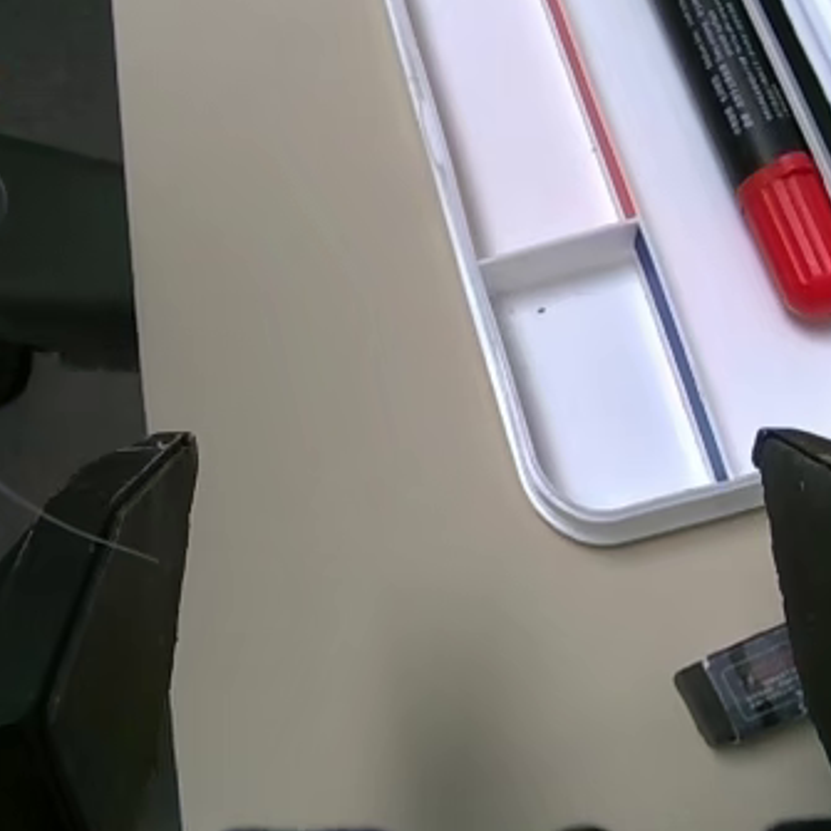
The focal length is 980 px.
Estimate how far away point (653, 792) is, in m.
0.186
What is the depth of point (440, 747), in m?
0.195
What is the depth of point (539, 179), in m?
0.231
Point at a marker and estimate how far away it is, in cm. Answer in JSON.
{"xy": [782, 199], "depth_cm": 20.7}
